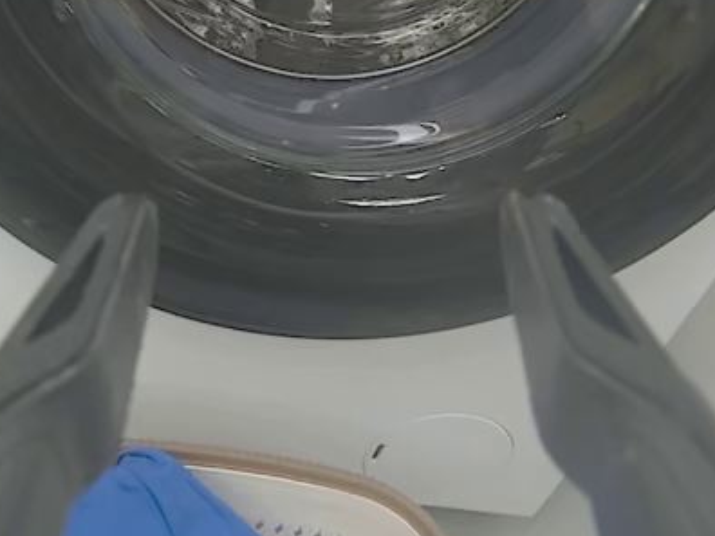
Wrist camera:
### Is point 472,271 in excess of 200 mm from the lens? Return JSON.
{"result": true}

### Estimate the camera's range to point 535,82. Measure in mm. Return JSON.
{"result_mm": 494}

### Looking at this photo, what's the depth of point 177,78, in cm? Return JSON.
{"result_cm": 47.1}

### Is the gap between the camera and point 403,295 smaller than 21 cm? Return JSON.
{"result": false}

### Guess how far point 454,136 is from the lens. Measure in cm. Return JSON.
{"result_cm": 50.3}

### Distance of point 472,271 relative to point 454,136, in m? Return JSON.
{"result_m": 0.078}

